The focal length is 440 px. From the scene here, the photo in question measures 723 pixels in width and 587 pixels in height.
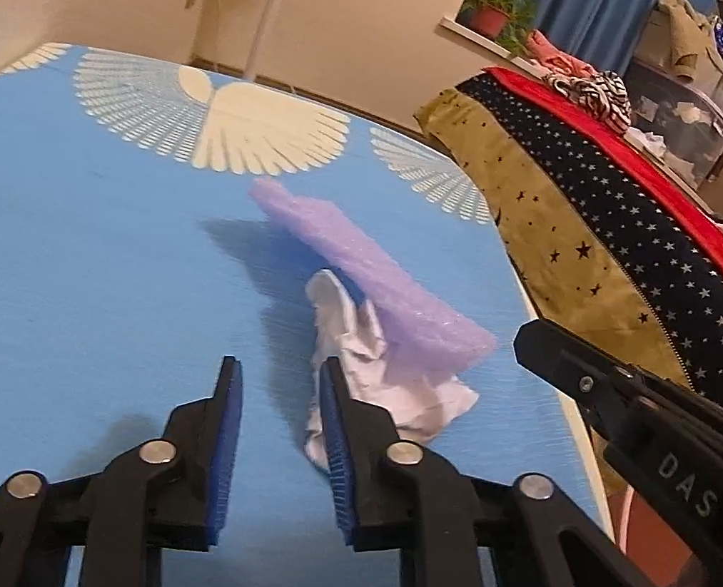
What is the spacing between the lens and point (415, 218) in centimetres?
33.7

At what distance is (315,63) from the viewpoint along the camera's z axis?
4.219 ft

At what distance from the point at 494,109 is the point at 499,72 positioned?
0.136 m

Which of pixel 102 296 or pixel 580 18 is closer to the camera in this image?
pixel 102 296

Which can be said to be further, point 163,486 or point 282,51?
point 282,51

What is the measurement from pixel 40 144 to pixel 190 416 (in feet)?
0.795

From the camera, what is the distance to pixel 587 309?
508 millimetres

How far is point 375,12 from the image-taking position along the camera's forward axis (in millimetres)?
1197

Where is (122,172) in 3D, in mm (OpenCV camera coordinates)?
(-147, -75, 237)

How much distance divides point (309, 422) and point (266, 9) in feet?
3.834

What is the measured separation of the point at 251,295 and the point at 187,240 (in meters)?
0.049

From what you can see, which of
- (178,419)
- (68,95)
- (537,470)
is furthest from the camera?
(68,95)

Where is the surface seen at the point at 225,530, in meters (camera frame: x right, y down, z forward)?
(-0.042, 0.080, 0.127)

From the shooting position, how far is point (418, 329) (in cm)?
18.1

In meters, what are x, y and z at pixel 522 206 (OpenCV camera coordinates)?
(0.274, -0.139, 0.694)

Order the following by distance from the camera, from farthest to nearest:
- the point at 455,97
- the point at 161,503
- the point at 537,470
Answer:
1. the point at 455,97
2. the point at 537,470
3. the point at 161,503

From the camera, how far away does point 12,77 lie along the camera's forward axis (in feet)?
0.813

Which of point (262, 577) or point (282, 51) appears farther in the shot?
point (282, 51)

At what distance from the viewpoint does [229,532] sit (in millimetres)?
127

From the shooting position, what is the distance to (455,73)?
4.569 ft

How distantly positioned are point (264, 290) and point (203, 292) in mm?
33

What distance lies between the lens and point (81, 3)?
1.163 ft
